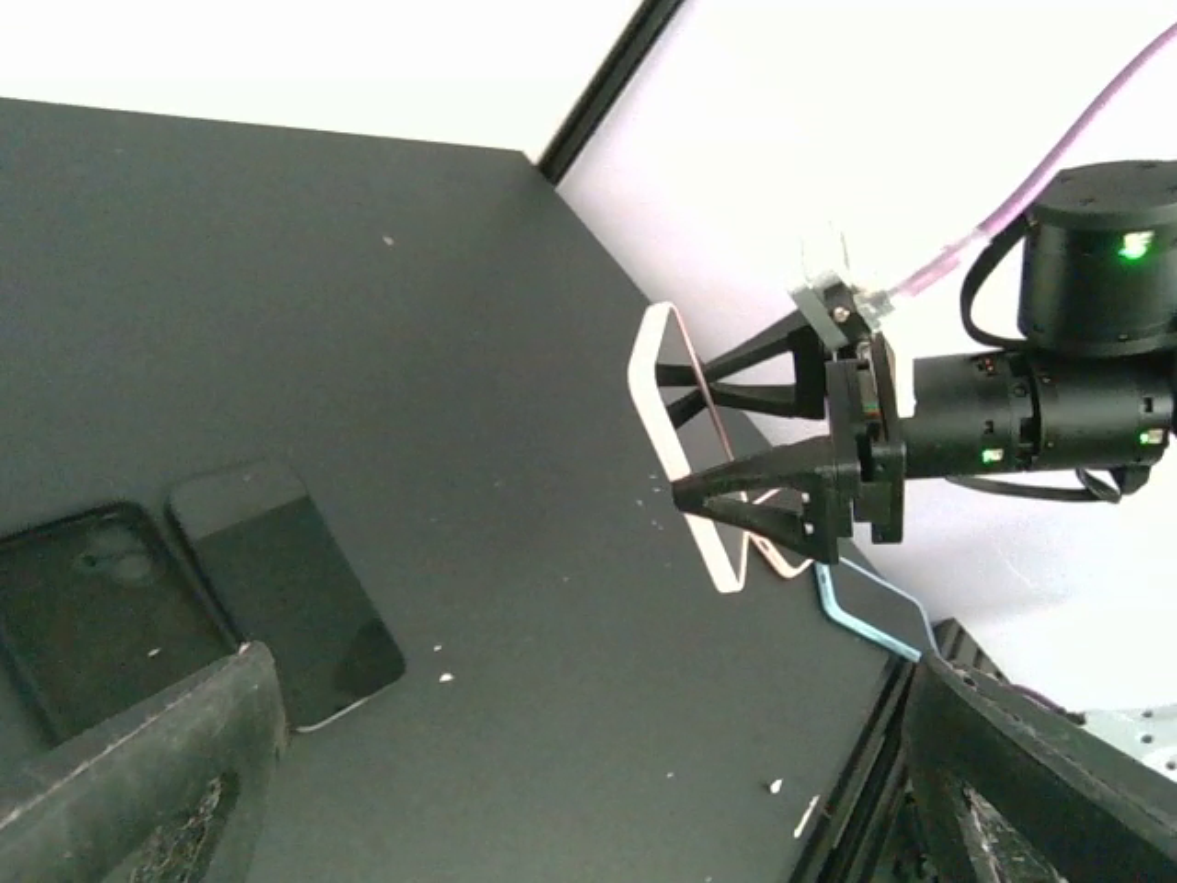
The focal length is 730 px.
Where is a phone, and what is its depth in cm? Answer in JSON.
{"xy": [284, 584], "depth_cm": 37.8}
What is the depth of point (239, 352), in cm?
45.8
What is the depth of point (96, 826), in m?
0.061
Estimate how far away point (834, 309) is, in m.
0.280
